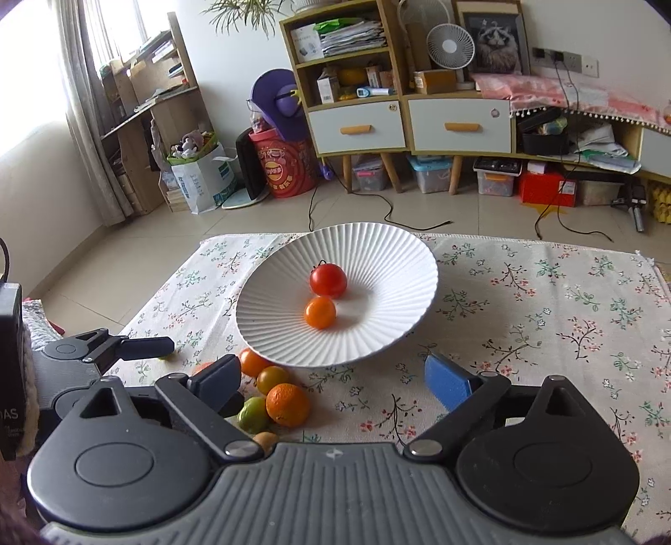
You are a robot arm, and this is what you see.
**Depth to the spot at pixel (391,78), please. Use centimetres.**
99.7 centimetres.

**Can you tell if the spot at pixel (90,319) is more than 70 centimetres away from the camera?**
Yes.

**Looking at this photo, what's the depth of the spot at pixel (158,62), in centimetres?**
142.4 centimetres.

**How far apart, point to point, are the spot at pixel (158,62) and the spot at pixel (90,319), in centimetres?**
165.8 centimetres.

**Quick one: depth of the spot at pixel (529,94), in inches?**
29.0 inches.

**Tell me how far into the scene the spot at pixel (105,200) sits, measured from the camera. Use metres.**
1.777 metres.

